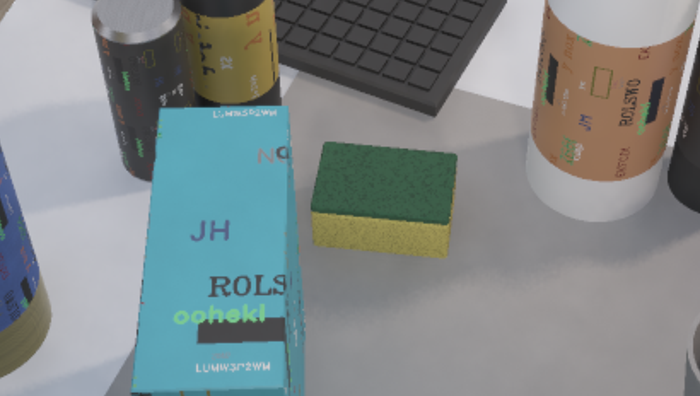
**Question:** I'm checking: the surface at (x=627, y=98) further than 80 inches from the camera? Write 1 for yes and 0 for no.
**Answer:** 0

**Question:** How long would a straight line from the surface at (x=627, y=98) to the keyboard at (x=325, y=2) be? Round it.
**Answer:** About 11 inches.

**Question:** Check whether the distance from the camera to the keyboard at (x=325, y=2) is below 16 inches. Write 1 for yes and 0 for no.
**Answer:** 0

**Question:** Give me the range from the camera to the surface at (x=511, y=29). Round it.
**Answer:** About 39 inches.

